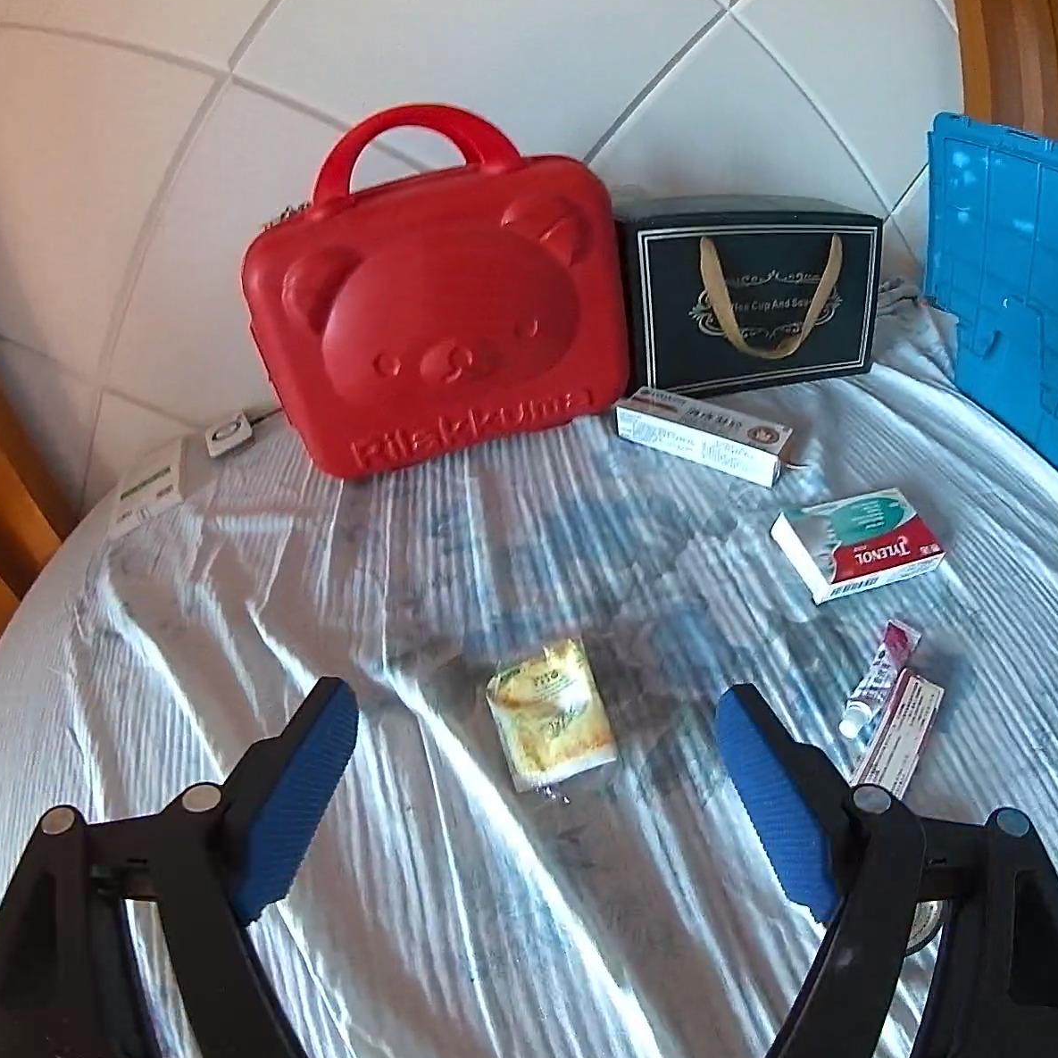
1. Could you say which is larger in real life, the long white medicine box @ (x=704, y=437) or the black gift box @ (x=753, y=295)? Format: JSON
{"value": "black gift box"}
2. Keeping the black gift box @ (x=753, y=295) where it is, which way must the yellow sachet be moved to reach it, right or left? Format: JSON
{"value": "right"}
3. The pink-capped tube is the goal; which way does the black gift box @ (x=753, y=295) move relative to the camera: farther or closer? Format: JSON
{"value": "closer"}
